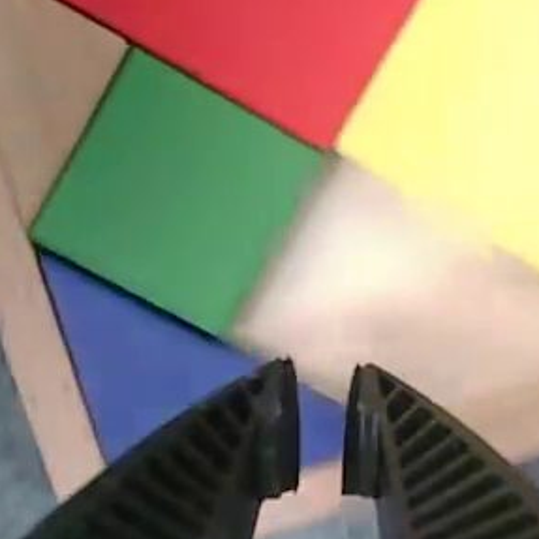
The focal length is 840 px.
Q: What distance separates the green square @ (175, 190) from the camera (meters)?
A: About 0.137 m from the camera.
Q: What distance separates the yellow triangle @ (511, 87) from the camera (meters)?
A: About 0.140 m from the camera.
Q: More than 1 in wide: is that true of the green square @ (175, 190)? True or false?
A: True
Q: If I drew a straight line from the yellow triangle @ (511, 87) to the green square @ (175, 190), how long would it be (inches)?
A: Straight line: 2.3 in.
